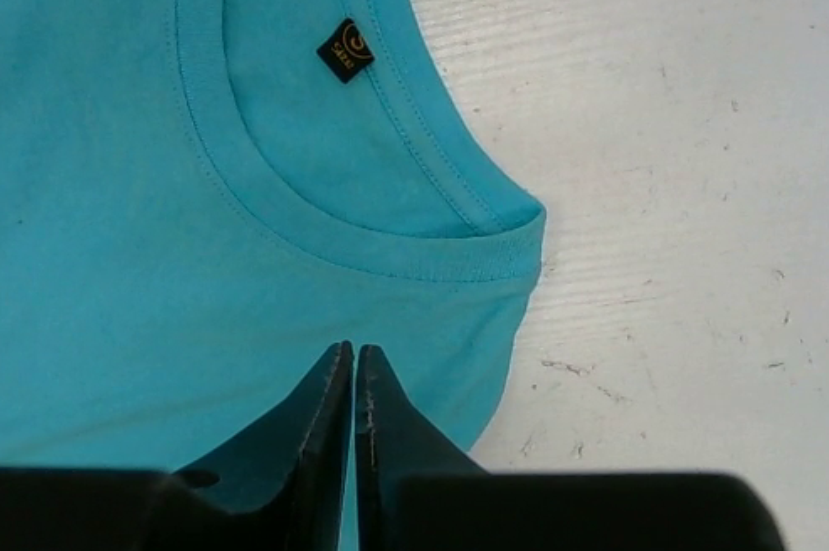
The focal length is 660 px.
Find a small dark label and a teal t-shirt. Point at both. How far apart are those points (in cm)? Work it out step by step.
Small dark label: pixel (345, 52), depth ≈ 22.7 cm
Teal t-shirt: pixel (125, 204), depth ≈ 24.3 cm
Gap in the image plane ≈ 9.6 cm
Depth gap = 24.3 − 22.7 = 1.6 cm
Total distance = √(gap in the image plane² + depth gap²) = √(9.6² + 1.6²) = 9.7 cm
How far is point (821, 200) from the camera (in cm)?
24.1
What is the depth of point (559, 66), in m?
0.23
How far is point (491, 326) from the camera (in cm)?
25.1
